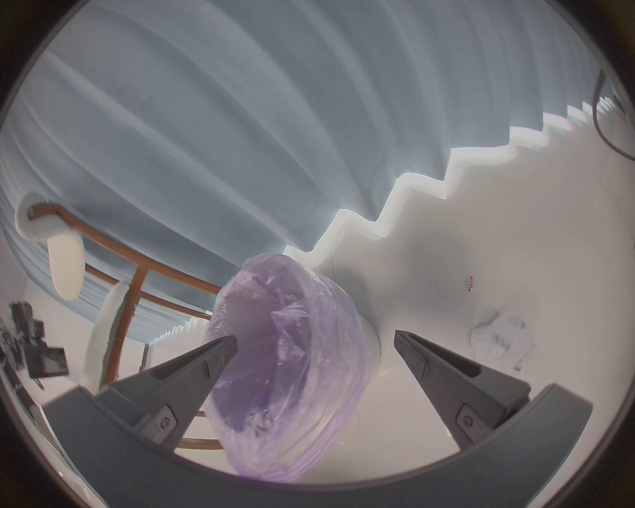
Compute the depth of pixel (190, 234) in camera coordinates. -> The depth is 38.7 cm.
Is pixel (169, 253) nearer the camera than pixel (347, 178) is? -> no
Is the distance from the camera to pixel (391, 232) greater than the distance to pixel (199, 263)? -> no
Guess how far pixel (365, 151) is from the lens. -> Approximately 32.1 cm.
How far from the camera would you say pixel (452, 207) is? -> Roughly 33.8 cm.
